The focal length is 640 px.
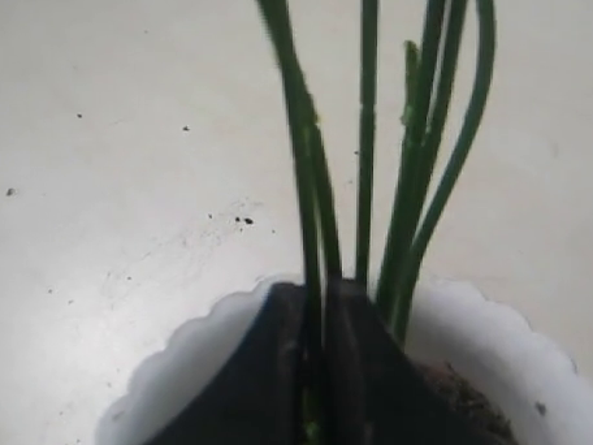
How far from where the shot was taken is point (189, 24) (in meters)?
0.416

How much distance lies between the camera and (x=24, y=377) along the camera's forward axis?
0.821 ft

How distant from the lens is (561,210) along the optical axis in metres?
0.266

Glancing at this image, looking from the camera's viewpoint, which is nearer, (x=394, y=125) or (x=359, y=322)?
(x=359, y=322)

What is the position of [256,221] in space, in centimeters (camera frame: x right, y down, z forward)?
(-1.8, 0.0, 28.6)

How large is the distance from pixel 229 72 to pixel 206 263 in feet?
0.461

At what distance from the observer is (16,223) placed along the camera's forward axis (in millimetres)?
308

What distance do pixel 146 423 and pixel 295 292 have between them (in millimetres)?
44

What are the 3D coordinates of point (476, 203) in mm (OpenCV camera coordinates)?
(78, -8, 275)

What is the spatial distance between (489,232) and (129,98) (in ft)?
0.708

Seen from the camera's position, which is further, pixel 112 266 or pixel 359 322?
pixel 112 266

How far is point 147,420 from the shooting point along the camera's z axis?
132 mm

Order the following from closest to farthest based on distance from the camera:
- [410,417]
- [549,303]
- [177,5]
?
1. [410,417]
2. [549,303]
3. [177,5]

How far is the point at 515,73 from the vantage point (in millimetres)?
331

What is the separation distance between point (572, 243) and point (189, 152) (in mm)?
184

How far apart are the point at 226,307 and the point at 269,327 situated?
0.147 ft

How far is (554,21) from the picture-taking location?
1.173 ft

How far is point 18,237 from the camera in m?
0.301

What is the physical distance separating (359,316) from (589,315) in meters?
0.162

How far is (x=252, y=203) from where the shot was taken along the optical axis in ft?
0.961

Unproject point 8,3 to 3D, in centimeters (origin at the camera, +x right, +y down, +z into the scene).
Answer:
(-21.7, -16.5, 48.2)

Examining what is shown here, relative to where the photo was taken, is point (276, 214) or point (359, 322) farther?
point (276, 214)

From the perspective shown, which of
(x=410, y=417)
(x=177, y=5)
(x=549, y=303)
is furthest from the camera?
(x=177, y=5)
